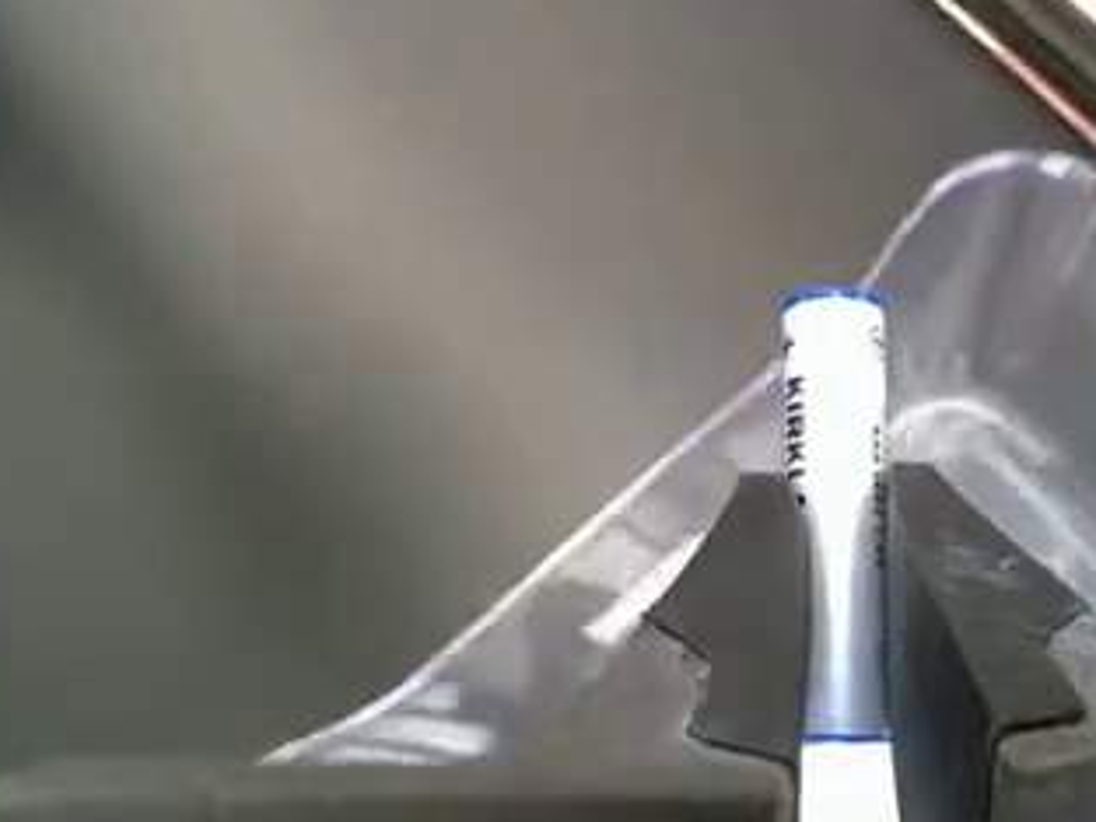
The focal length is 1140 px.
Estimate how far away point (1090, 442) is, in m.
0.341
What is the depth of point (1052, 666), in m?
0.069
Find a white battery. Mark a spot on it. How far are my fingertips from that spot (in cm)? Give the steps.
Where the fingertips would meet: pixel (798, 530), depth ~ 10.9 cm
White battery: pixel (835, 316), depth ~ 11.5 cm
Ahead = object depth - fingertip depth = 11.5 - 10.9 = 0.6 cm
Right of the fingertips ~ 0.4 cm
Down from the fingertips ~ -2.1 cm
Distance = sqrt(ahead**2 + right**2 + down**2) = sqrt(0.6**2 + 0.4**2 + (-2.1)**2) = 2.2 cm
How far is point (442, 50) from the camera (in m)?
0.437
